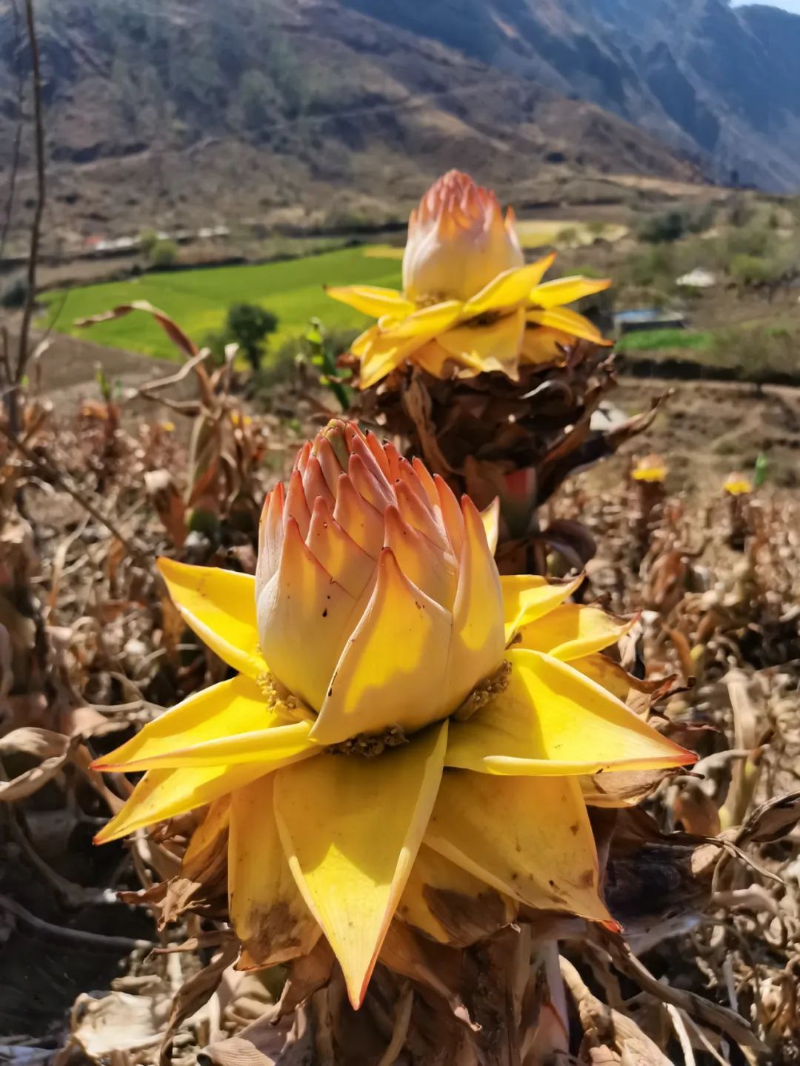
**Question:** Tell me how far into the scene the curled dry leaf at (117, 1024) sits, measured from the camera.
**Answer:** 14.2 inches.

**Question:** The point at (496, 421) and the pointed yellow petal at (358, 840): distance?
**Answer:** 6.6 inches.

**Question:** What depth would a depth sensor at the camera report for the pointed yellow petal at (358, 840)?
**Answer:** 12.3 inches.

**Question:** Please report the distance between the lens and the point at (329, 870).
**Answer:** 12.2 inches.

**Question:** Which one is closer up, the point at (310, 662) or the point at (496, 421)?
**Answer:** The point at (310, 662).

